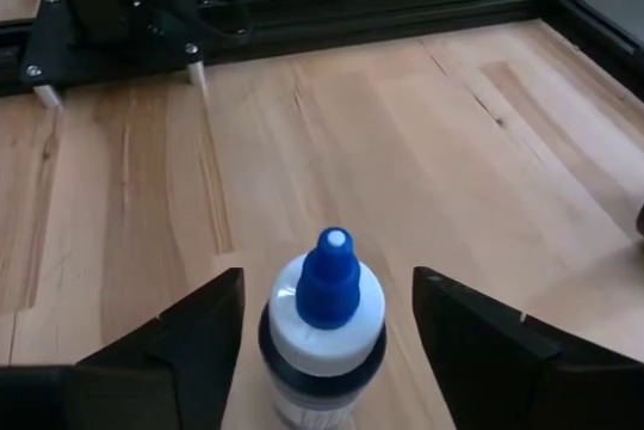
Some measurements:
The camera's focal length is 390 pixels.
The sideways correction needed to align the end effector with the food coloring bottle near (x=326, y=320) is 0.4 cm to the left.
